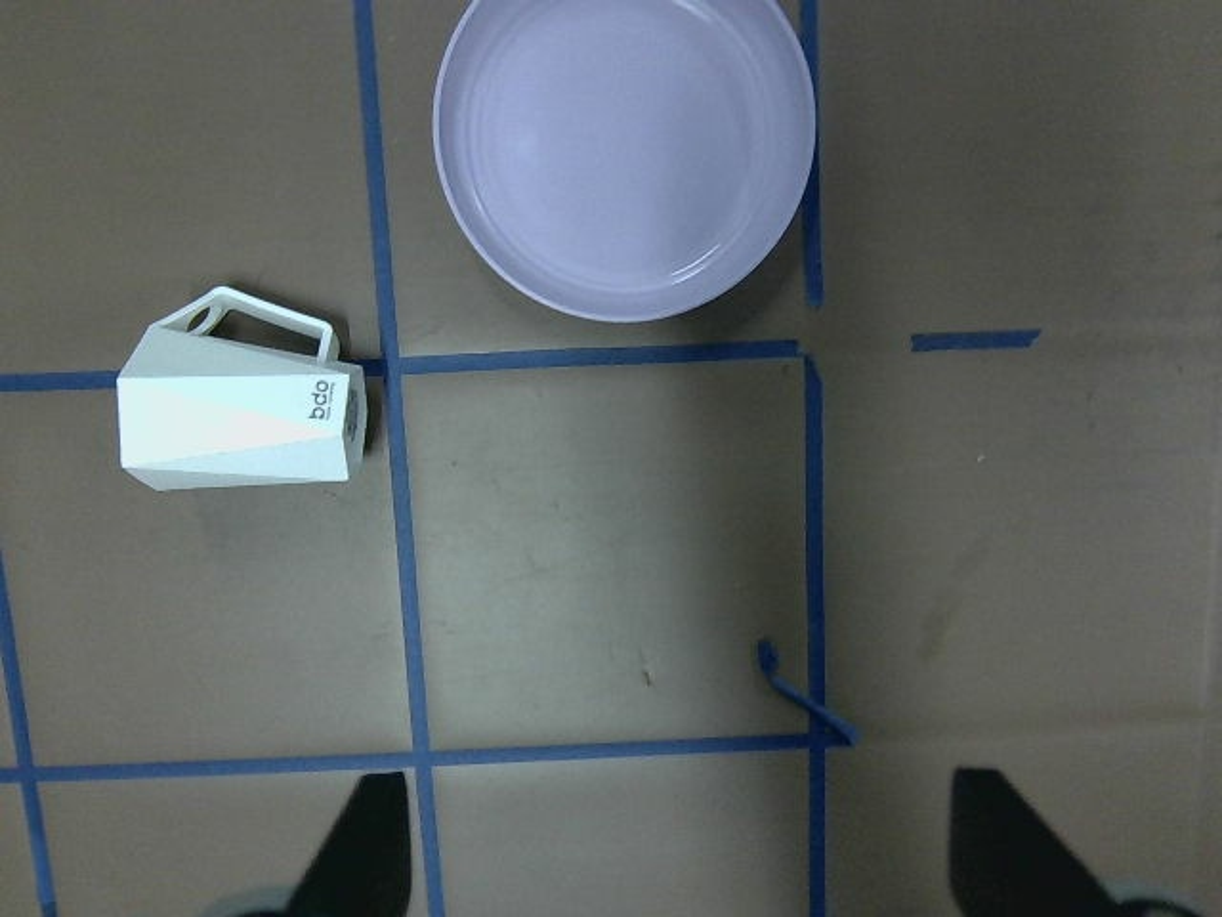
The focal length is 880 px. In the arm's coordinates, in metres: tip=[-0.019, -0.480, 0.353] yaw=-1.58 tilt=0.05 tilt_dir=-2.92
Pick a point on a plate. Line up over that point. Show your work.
Plate: pixel (625, 142)
Spot straight below the gripper: (630, 465)
Offset right in the image ≈ -0.002 m
Offset up in the image ≈ 0.179 m
Image right, in the arm's axes = (cos(yaw), sin(yaw)) = (cos(-1.58), sin(-1.58)) = (-0.009, -1.000)
Image up, in the arm's axes = (-sin(yaw), cos(yaw)) = (1.000, -0.009)
Move = offset right × image right + offset up × image up = -0.002 × (-0.009, -1.000) + 0.179 × (1.000, -0.009) = (0.179, 0.000) m
Goal = tip + move = (-0.019, -0.480) + (0.179, 0.000) = (0.160, -0.480) m
Distance to move = √(0.179² + 0.000²) = 0.179 m
Already lined up (within 0.02 m)? 0.179 ≥ 0.02, so no
